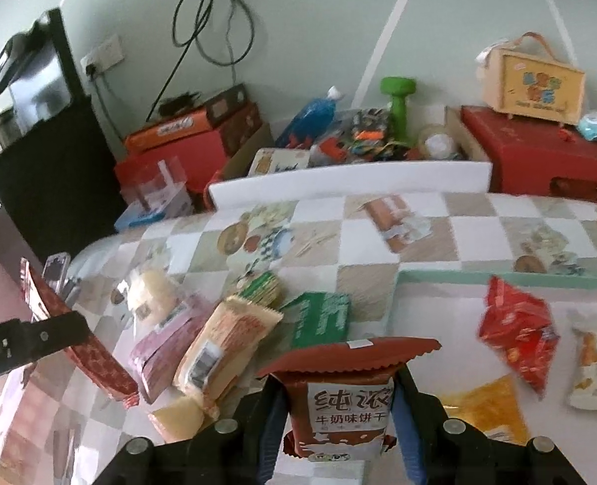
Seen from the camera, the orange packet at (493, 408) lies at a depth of 12.4 centimetres.
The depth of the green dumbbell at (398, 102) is 55.1 centimetres.
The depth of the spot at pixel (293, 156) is 53.1 centimetres.
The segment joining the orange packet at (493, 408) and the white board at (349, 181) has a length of 32.7 centimetres.
